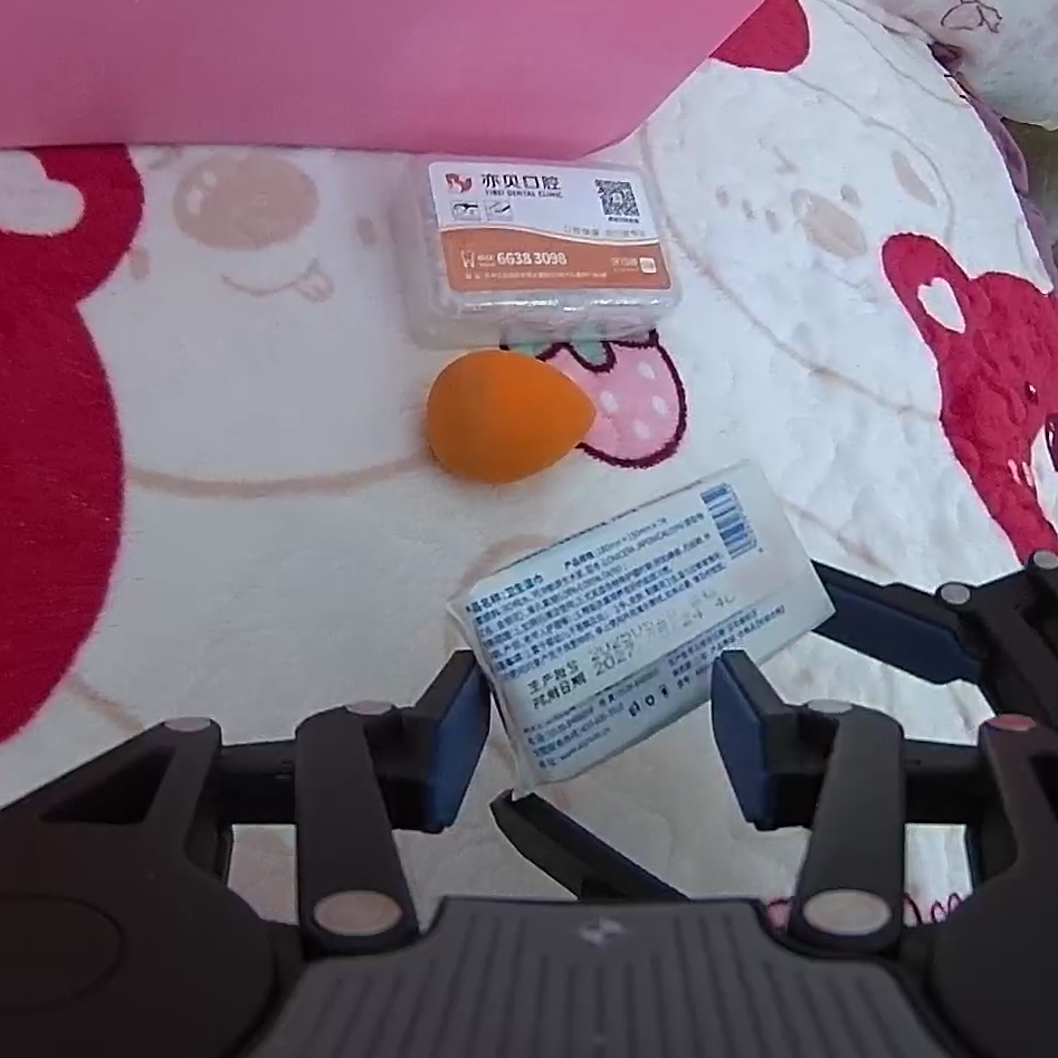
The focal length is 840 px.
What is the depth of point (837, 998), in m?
0.051
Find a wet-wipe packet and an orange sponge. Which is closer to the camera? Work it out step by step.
Wet-wipe packet: pixel (639, 616), depth ~ 15.3 cm
Orange sponge: pixel (505, 418), depth ~ 23.4 cm
Compare the depths: 15.3 < 23.4
Closer to the camera: wet-wipe packet
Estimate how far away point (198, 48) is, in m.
0.192
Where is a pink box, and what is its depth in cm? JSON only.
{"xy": [255, 15], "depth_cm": 18.7}
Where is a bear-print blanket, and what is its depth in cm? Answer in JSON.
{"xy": [31, 482], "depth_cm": 18.5}
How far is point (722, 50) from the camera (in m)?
0.377
